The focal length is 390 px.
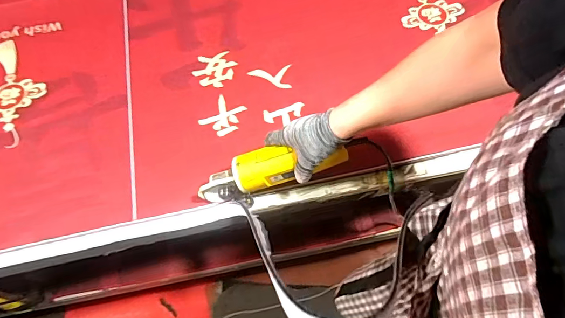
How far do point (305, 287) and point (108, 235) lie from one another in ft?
2.352

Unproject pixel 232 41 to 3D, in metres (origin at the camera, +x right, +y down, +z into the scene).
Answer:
(-0.105, -0.248, 0.813)

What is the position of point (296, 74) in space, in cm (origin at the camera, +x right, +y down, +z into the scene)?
(2.8, -17.1, 77.7)

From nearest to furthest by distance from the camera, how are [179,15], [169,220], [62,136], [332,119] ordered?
[332,119], [169,220], [62,136], [179,15]

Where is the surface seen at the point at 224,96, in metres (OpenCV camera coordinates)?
(-0.113, -0.123, 0.756)

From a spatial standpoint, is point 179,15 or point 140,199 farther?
point 179,15

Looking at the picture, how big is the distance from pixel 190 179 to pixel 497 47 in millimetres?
502

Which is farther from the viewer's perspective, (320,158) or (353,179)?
(353,179)

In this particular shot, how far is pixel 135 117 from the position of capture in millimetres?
723

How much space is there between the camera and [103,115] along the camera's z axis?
73.6cm

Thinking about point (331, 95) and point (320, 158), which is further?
point (331, 95)

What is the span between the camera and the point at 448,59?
1.279ft

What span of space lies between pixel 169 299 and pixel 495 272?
1.165m

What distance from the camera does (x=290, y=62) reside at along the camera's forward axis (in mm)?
788

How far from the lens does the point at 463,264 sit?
9.02 inches

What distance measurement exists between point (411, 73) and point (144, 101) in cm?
51.9

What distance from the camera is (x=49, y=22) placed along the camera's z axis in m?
0.847

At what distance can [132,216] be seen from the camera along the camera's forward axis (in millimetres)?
647

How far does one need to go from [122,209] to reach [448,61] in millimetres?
544

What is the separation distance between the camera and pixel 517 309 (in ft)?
0.596

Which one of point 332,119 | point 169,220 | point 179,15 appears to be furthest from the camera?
point 179,15

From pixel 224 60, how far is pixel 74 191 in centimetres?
37.3

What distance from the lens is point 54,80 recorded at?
30.48 inches
